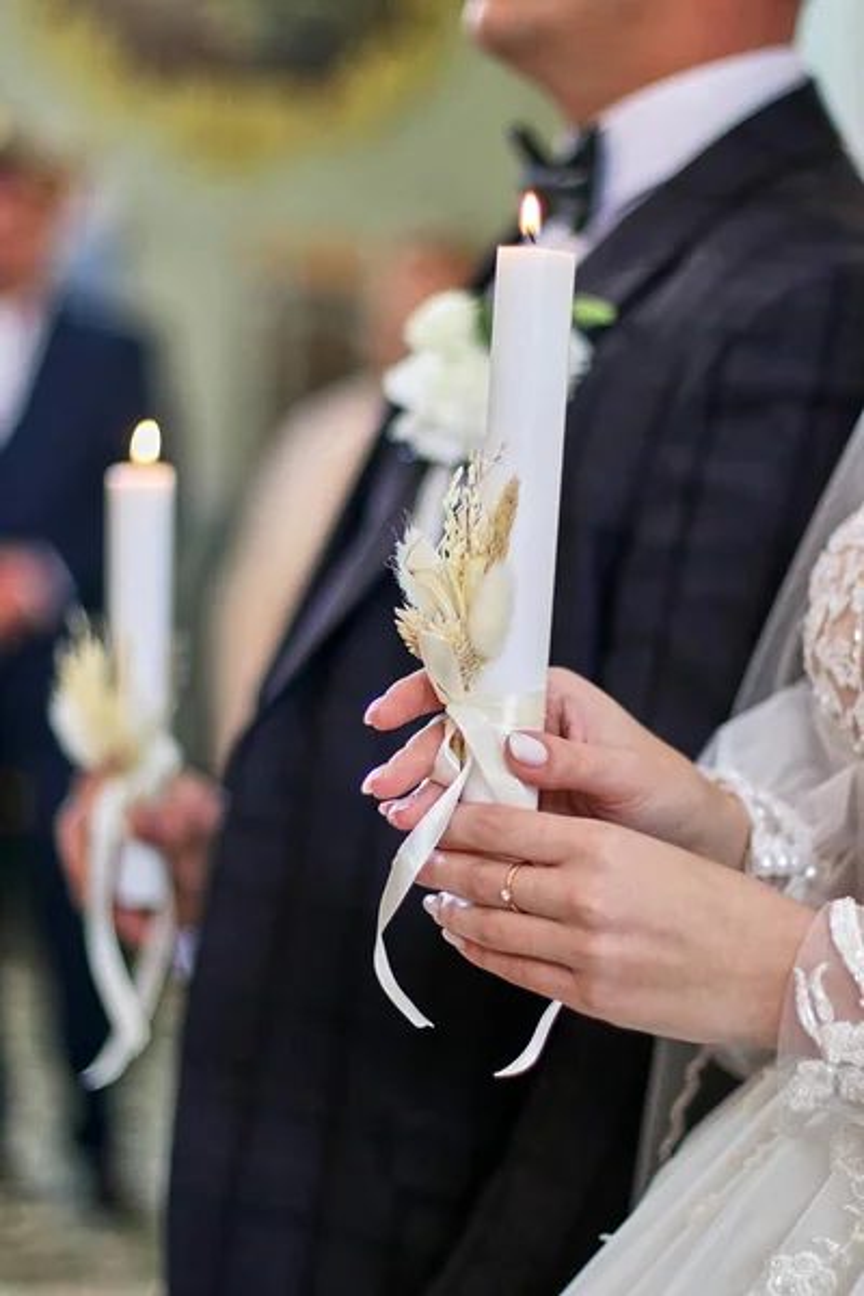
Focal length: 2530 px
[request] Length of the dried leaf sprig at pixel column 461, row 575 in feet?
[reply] 0.3 ft
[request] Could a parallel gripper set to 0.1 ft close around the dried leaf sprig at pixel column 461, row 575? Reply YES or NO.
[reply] NO
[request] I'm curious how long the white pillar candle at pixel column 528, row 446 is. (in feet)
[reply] 0.8 ft
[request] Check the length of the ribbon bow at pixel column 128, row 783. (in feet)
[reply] 0.9 ft
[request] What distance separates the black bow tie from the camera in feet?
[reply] 4.9 ft
